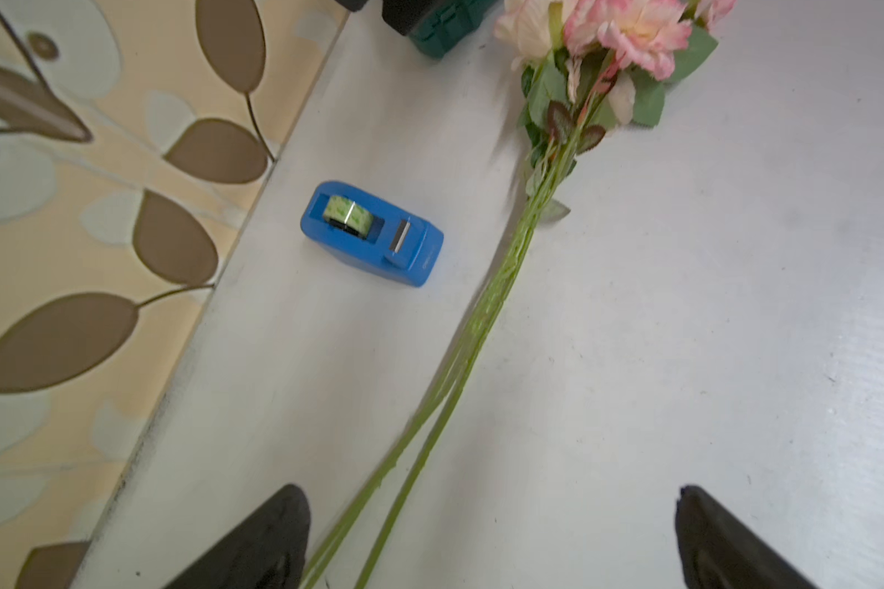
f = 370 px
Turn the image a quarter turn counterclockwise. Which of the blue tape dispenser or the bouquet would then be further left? The bouquet.
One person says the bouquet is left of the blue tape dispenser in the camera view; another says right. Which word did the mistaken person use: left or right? Left.
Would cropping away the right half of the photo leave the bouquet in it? No.
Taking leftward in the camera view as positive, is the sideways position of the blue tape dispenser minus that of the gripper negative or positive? Positive.
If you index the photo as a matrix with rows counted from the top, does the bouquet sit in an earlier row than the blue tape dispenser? Yes.
